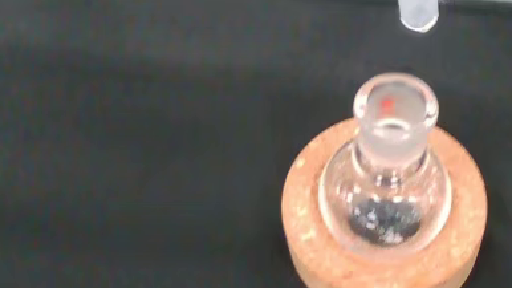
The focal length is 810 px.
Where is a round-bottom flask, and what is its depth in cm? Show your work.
Location: (384, 187)
Edge pixels: (321, 177), (438, 158)
Apparent span = √((438 − 321)² + (177 − 158)²) = 119 px
Real span ≈ 4.4 cm
Depth = focal length × real span / apparent span = 810 × 4.4 / 119 = 29.9 cm
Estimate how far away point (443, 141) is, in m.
0.315
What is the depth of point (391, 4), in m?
0.384
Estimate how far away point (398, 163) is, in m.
0.271
